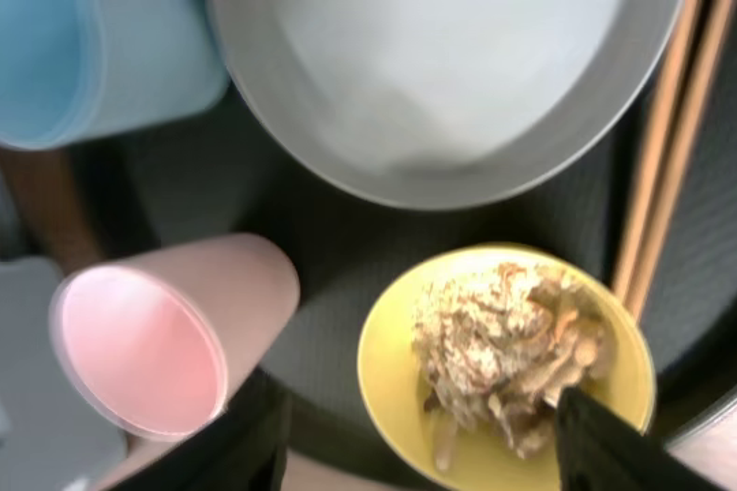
[request] How do I reposition the tool tip sideways and up or down so it's aimed at the yellow bowl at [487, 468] (cm)?
[reply] Right: 3.2 cm; down: 10.9 cm
[request] Should the hand be moved left or right to match up with the pink cup?
[reply] Left
[request] Along the approach direction, how far must the gripper still advance to reach the pink cup (cm)?
[reply] 9.9 cm
[request] how far forward along the gripper's axis is the yellow bowl relative to the finger tips
Give it in cm.
[reply] 7.2 cm
